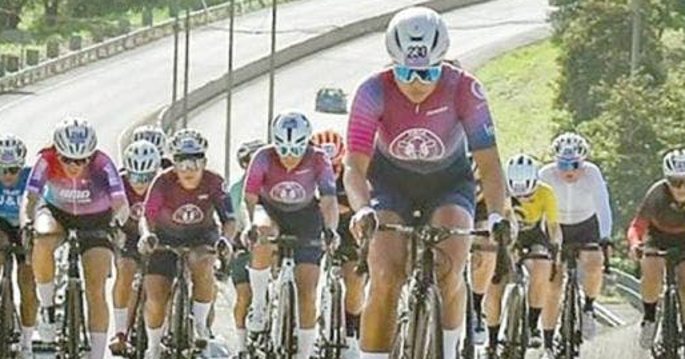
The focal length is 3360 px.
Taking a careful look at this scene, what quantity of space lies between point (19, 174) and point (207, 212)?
178 centimetres

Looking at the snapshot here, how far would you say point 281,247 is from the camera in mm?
22713

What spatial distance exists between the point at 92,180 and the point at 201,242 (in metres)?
1.45

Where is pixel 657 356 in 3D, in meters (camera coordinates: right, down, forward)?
(2.33, 1.31, 24.81)

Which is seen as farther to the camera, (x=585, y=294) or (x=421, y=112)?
(x=585, y=294)

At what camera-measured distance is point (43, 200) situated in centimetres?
2288

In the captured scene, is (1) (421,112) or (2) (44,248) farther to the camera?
(2) (44,248)

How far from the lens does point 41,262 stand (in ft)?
75.4

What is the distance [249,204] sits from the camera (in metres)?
23.3

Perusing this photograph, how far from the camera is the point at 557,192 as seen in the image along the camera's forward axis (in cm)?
2643

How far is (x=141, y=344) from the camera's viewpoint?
77.5ft

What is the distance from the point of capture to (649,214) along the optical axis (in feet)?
82.5

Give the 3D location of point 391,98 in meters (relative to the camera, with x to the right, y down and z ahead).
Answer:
(0.23, -0.38, 15.73)

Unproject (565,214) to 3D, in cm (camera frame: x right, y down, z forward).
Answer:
(175, 27, 2635)

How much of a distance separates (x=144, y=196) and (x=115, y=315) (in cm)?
111

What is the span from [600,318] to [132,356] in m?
54.8

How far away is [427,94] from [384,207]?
1.90 ft

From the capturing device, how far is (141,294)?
23.8 m

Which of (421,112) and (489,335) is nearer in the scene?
(421,112)

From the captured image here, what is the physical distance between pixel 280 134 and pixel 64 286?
182cm

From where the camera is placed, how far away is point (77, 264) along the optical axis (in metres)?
22.4
